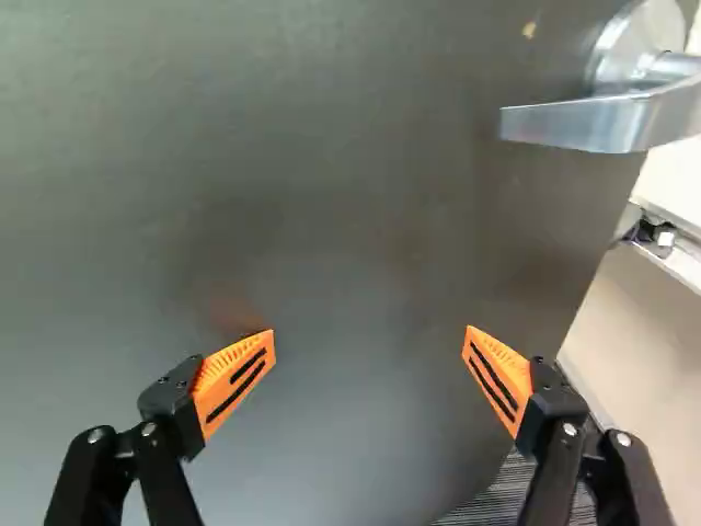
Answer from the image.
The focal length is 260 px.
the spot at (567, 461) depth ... 9.0 centimetres
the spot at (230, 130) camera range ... 11.8 centimetres
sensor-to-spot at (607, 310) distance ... 82.7 centimetres
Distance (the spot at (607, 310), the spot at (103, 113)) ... 117.0 centimetres
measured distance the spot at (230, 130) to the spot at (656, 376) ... 107.3 centimetres
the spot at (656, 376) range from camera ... 67.1 centimetres
